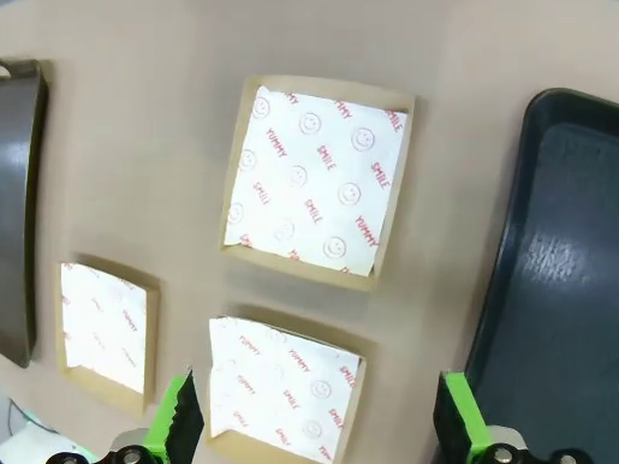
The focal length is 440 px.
I need the width of the box at (394, 103). Use cm.

13.3cm.

Tell me the distance between the camera and the box at (394, 103). Use cm.

30.3cm.

